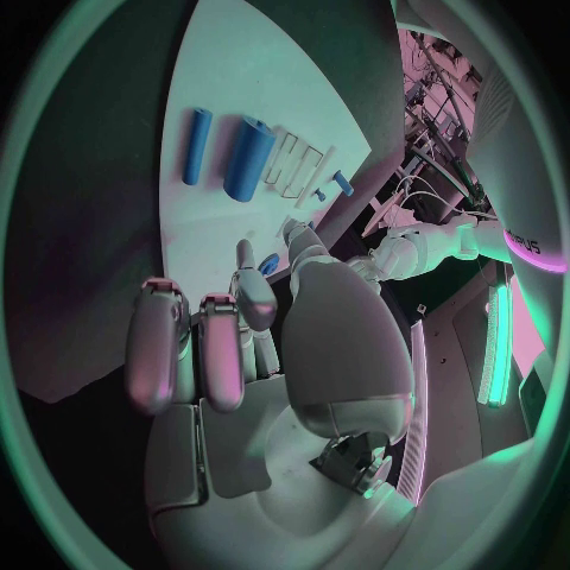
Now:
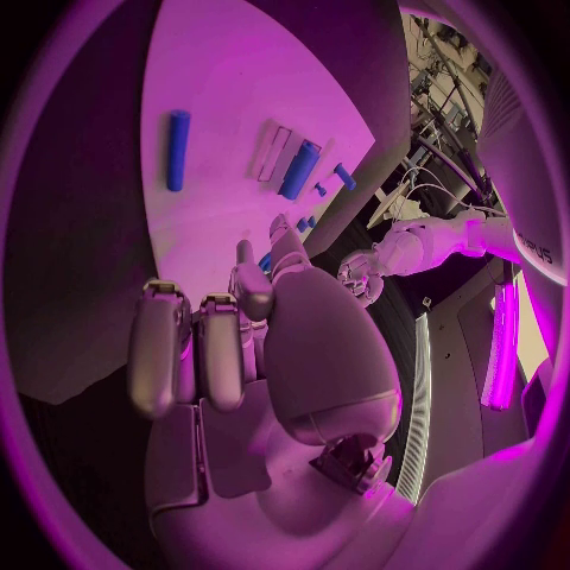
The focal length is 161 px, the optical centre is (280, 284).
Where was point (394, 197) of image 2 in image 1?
[389, 206]
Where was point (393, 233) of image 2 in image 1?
[389, 239]
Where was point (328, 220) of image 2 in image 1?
[326, 226]
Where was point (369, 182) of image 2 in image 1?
[365, 190]
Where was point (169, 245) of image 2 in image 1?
[177, 241]
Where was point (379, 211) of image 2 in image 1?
[374, 220]
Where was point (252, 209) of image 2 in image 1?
[257, 211]
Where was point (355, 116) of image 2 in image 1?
[354, 126]
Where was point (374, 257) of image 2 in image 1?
[371, 262]
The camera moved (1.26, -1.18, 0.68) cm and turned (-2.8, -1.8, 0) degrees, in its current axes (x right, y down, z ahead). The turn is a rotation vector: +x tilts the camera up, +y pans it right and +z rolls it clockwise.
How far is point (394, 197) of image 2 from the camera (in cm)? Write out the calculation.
In image 1: (389, 206)
Lens distortion: too large to triangulate
Estimated depth ≈ 131.6 cm
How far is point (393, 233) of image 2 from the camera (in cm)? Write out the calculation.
In image 1: (389, 239)
Lens distortion: too large to triangulate
Estimated depth ≈ 33.0 cm
